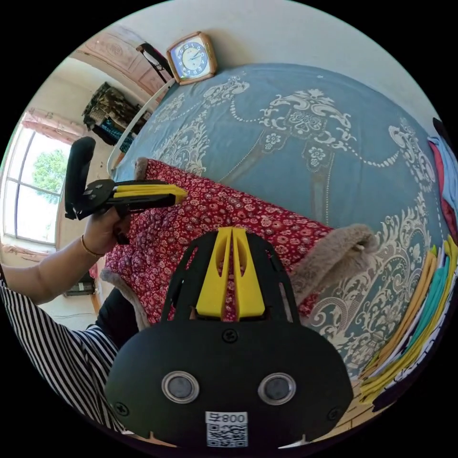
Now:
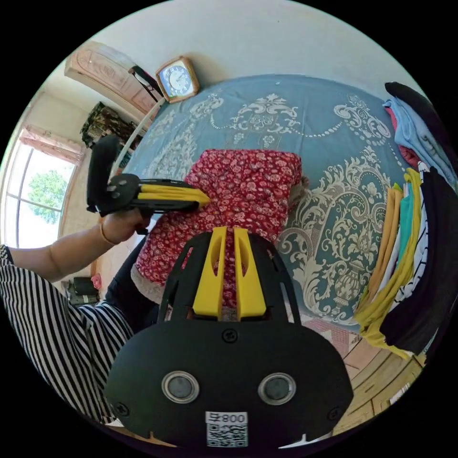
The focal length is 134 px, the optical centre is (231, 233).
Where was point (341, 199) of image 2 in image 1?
[389, 264]
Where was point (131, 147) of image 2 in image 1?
[133, 131]
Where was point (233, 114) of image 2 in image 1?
[263, 105]
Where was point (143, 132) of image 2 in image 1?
[148, 115]
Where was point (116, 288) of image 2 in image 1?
[107, 317]
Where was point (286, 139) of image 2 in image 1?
[341, 160]
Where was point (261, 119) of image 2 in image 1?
[304, 118]
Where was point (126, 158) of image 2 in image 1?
[127, 142]
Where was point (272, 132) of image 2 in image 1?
[321, 143]
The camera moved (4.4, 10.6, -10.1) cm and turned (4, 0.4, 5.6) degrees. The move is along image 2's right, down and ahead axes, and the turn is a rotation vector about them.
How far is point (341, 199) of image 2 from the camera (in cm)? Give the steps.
Same point in image 1: (389, 264)
Lens distortion: too large to triangulate
Depth by eye ≈ 22.0 cm
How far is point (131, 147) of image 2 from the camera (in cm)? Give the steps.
Same point in image 1: (133, 131)
Lens distortion: too large to triangulate
Depth by eye ≈ 130.4 cm
